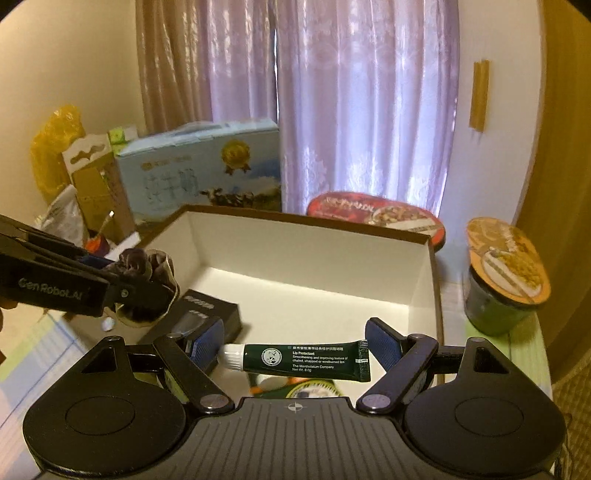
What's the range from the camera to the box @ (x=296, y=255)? 36.7 centimetres.
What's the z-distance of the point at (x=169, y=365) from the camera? 7.2 centimetres.
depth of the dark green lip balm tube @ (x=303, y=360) 12.1 centimetres.
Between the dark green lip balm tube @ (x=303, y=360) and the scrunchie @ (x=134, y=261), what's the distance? 12.8 centimetres.
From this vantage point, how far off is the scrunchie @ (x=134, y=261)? 16.5 centimetres.
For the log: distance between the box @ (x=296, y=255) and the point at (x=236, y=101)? 123.7 centimetres.
